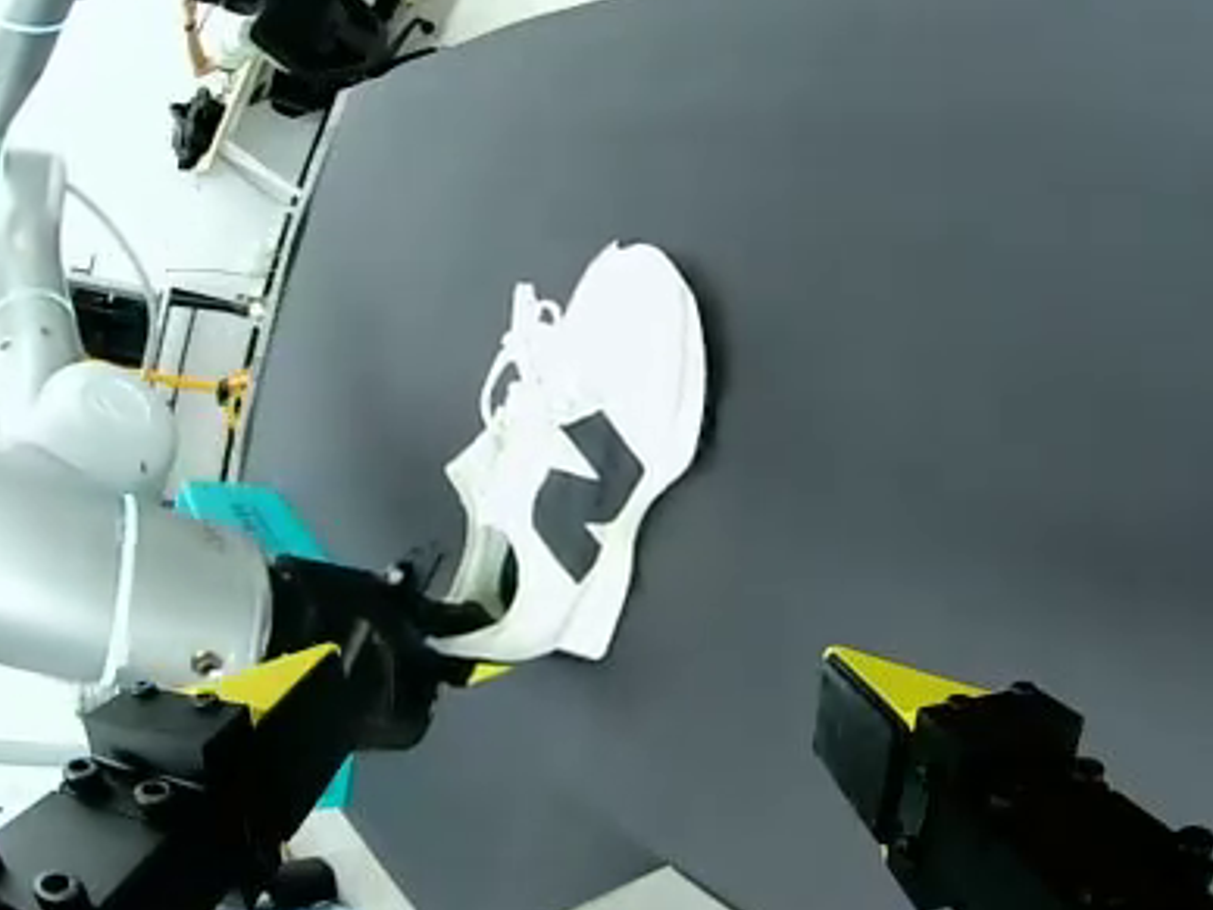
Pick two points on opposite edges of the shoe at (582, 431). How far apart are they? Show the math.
True span ≈ 30.8 cm
Endpoints: (493, 661), (654, 247)
Span in pixels = √((654 − 493)² + (661 − 247)²) = 444 px
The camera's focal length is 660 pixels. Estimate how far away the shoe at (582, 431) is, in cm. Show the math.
Distance from the camera = focal length × true span ÷ span in pixels = 660 × 30.8 ÷ 444 = 45.8 cm
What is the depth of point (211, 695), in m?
0.077
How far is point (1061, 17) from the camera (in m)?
0.276
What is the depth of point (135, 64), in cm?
224.1
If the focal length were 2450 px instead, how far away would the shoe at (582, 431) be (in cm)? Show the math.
Distance from the camera = focal length × true span ÷ span in pixels = 2450 × 30.8 ÷ 444 = 170.0 cm
